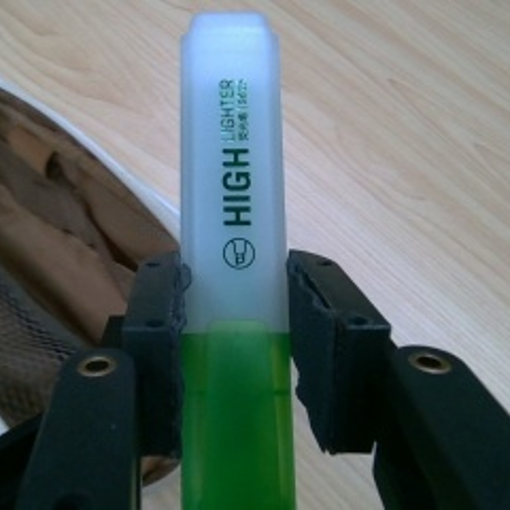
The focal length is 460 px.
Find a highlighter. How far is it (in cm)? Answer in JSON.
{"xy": [236, 398], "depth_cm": 8.5}
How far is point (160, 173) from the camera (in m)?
0.306
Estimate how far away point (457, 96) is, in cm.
32.8
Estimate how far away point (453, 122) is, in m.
0.319
